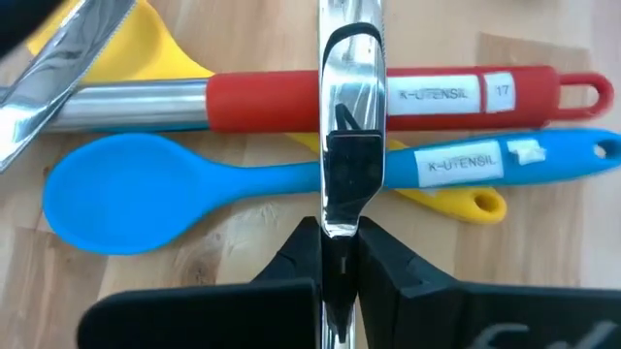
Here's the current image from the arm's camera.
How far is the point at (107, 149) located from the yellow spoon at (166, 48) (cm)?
4.5 centimeters

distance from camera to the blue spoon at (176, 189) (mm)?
110 millimeters

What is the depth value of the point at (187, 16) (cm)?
13.8 centimeters

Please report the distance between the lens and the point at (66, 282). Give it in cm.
12.1 centimeters

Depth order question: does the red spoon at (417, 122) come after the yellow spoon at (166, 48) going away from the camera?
no

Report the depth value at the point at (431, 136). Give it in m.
0.123 meters

